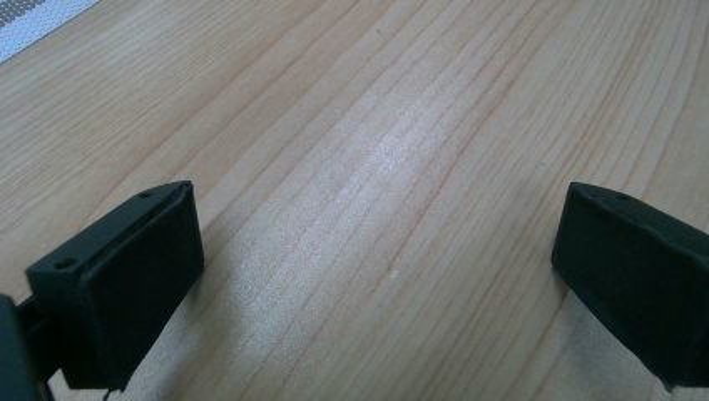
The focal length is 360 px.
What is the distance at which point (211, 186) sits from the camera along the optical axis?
0.345 feet

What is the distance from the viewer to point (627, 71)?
0.124 meters

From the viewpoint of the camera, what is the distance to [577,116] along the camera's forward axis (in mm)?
117

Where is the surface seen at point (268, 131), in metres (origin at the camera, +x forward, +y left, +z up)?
(0.112, 0.027, 0.022)

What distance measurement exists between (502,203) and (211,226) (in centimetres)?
8.3

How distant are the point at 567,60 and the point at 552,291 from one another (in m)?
0.082

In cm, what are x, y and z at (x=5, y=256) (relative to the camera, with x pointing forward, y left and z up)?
(9.6, 9.3, -1.5)

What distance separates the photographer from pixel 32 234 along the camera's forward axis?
99mm

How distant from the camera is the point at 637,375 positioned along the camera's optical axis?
8.8 cm

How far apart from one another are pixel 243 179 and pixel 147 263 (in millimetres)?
44

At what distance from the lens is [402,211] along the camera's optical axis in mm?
103

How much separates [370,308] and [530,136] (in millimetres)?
73

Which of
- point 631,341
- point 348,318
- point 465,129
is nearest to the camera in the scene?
point 631,341

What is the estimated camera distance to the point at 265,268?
0.097 metres

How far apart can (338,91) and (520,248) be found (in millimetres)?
73

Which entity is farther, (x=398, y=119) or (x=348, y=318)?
(x=398, y=119)

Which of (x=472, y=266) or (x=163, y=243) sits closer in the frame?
(x=163, y=243)

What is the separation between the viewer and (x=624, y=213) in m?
0.069

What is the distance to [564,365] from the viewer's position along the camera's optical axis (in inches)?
3.49

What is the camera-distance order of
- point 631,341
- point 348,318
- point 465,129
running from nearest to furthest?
point 631,341 → point 348,318 → point 465,129

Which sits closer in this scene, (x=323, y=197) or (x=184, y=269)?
(x=184, y=269)

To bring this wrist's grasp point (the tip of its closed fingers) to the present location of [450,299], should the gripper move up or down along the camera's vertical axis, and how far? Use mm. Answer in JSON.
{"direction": "down", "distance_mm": 24}

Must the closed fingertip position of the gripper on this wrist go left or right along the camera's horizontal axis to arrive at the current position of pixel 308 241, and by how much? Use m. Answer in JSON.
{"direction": "left", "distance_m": 0.022}

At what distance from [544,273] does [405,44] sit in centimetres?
8.7

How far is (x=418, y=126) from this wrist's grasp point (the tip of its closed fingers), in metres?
0.027

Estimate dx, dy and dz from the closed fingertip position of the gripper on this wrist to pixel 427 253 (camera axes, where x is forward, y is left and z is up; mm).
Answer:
(-13, -10, -12)

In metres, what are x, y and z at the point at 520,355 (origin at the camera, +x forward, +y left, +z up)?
(0.089, -0.041, -0.038)
